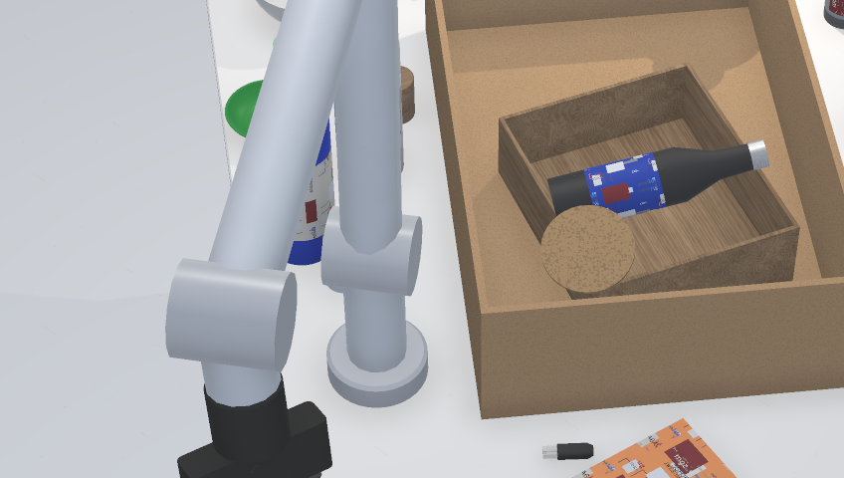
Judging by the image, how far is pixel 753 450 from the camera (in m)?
2.603

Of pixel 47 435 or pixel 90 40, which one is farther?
pixel 90 40

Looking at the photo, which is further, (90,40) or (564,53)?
(90,40)

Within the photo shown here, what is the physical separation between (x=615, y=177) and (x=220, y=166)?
1.476 m

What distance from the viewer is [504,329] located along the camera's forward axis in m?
2.532

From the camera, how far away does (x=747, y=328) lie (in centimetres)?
256.8

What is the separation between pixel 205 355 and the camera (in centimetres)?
199.8

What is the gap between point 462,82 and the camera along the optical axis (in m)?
2.973

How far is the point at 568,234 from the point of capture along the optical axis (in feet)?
8.644

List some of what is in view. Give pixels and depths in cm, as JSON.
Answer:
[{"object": "bottle", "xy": [654, 178], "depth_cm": 264.4}]

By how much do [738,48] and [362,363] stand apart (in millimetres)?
677

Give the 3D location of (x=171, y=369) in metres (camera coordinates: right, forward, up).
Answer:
(-0.372, 3.746, -0.195)

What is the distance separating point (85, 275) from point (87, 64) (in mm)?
471

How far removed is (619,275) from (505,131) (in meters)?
0.271

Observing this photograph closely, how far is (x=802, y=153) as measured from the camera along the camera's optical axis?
2803 mm

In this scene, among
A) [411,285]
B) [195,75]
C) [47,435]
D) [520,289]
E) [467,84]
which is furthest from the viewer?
[195,75]

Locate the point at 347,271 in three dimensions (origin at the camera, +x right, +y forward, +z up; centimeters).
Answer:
(-7.4, 251.3, -3.2)

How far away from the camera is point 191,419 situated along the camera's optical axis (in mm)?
3682
